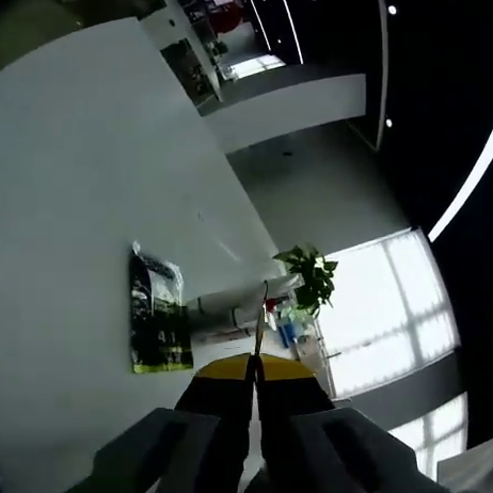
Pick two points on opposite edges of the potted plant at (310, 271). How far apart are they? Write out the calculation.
Actual size ≈ 35.3 cm
Endpoints: (298, 245), (325, 302)
Size in the image = sqrt((325 - 298)^2 + (302 - 245)^2) = 63 px
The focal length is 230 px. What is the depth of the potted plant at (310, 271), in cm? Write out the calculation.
Depth = focal length * actual size / size in the image = 230 * 35.3 / 63 = 128.9 cm
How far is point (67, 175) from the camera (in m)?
0.16
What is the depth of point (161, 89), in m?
0.45
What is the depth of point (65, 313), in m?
0.13
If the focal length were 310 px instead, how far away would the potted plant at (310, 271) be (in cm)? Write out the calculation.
Depth = focal length * actual size / size in the image = 310 * 35.3 / 63 = 173.7 cm
